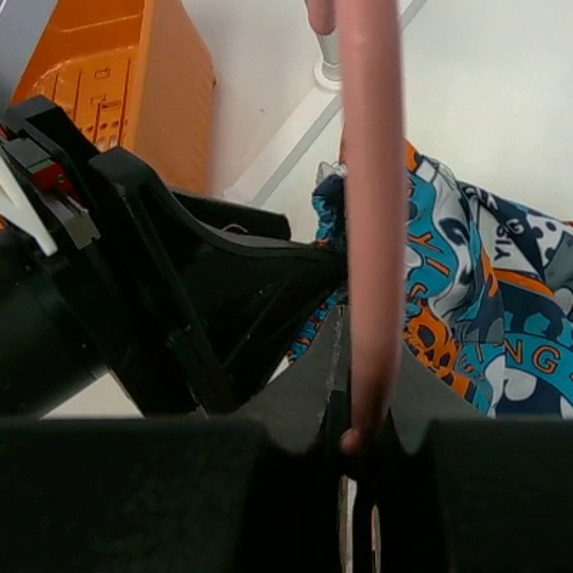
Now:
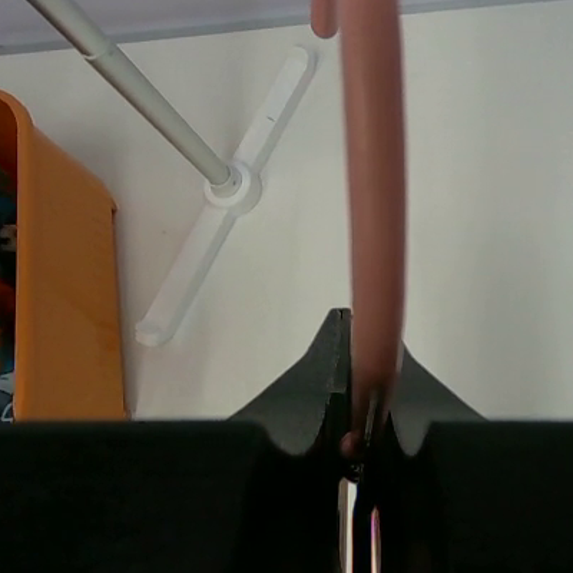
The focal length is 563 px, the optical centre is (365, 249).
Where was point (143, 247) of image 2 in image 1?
[240, 121]
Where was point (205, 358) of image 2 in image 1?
hidden
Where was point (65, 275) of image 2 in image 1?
[170, 114]
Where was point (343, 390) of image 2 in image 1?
on the gripper
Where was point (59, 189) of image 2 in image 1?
[177, 32]
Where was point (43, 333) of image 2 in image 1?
[147, 156]
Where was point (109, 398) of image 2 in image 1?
hidden
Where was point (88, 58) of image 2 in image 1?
out of view
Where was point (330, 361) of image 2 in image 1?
on the gripper
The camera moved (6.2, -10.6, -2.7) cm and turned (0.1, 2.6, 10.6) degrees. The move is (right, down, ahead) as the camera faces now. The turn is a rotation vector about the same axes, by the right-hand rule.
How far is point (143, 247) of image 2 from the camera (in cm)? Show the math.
Same point in image 1: (240, 121)
Lens distortion: small
Without the rotation = (240, 121) rotated by (-0.1, -2.6, -10.6) degrees = (191, 148)
Disparity in y = 148 - 247 = -99 px
Pixels from centre = 148 - 249 = -101 px
Depth = (focal length * move down - pixels from centre * move ahead) / disparity = (563 * (-10.6) - (-101) * (-2.7)) / (-99) = (-5967.8 - 272.7) / (-99) = -6240.5 / (-99) = 63.0 cm
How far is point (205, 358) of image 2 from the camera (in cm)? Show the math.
Same point in image 1: hidden, so can't triangulate
Depth by eye ≈ 56.6 cm
